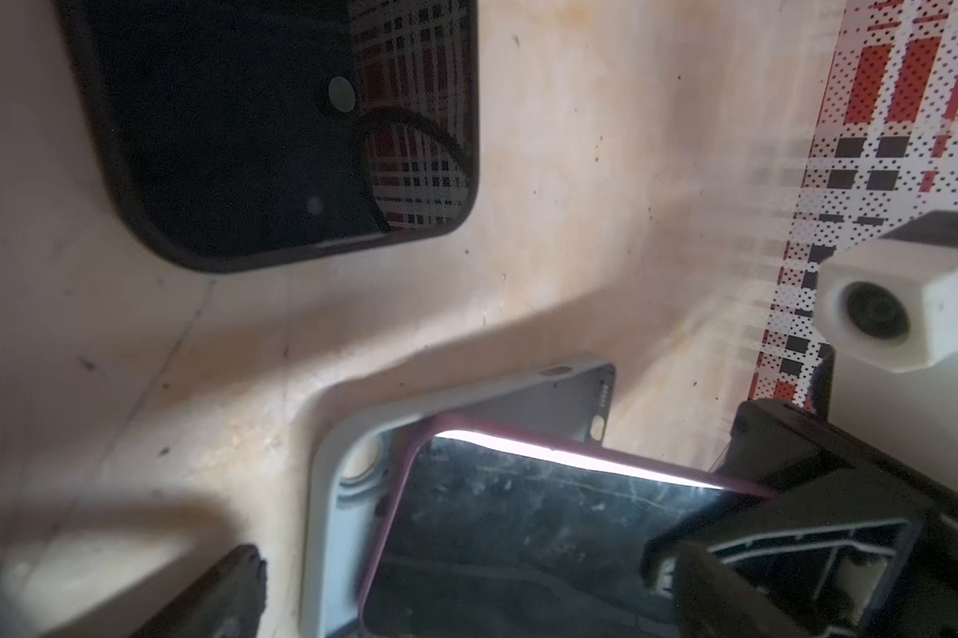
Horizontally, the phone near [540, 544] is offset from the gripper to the right.
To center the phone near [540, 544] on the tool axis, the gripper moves 2.4 cm to the right and 2.6 cm down.
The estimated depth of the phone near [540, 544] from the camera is 13.0 cm.
